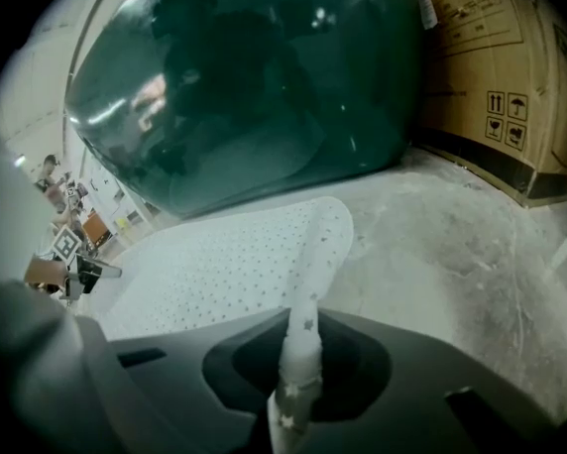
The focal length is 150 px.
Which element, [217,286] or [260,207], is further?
[260,207]

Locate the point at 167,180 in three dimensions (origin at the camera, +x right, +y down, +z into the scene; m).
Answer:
(-0.305, -0.121, 0.336)

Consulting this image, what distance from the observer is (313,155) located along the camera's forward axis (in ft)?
0.862

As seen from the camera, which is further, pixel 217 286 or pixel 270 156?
pixel 270 156

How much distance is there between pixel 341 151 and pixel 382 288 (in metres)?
0.246

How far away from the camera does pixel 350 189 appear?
0.862 ft

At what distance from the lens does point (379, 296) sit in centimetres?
10.3

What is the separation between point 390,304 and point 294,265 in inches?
3.69

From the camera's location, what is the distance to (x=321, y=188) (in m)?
0.300

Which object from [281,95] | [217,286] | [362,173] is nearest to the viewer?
[217,286]

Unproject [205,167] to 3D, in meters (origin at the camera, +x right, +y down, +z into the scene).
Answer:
(-0.170, -0.130, 0.300)

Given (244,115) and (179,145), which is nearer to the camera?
(244,115)

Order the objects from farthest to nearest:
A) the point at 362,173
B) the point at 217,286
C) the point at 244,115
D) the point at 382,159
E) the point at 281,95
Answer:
the point at 362,173
the point at 382,159
the point at 244,115
the point at 281,95
the point at 217,286

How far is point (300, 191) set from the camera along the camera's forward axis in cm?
31.6

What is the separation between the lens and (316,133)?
9.13 inches

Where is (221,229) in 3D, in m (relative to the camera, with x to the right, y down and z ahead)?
(-0.108, 0.004, 0.253)

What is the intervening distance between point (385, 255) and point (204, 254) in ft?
0.788

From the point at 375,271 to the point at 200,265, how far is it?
0.717 ft

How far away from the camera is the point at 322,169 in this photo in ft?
0.928

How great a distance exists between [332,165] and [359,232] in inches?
6.64

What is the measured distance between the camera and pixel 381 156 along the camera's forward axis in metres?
0.255

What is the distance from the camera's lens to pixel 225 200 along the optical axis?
14.59 inches
